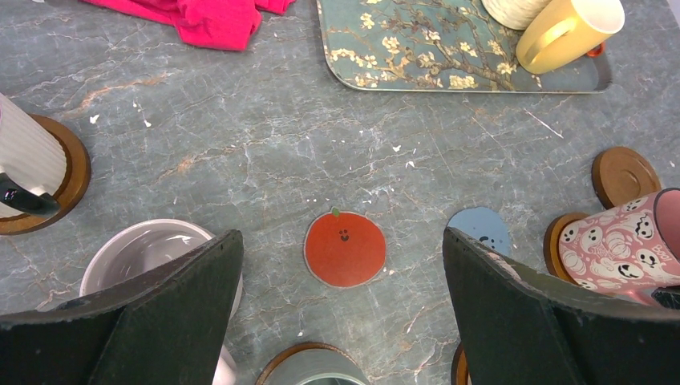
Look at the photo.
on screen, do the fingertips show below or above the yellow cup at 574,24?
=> Below
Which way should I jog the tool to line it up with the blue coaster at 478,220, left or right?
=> Right
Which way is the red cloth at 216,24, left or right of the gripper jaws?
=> Left
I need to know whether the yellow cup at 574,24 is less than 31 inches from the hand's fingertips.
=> Yes
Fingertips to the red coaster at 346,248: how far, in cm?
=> 21.4 centimetres
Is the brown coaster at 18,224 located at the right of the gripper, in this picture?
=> No
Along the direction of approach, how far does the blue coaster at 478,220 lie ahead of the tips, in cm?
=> 15.3 centimetres
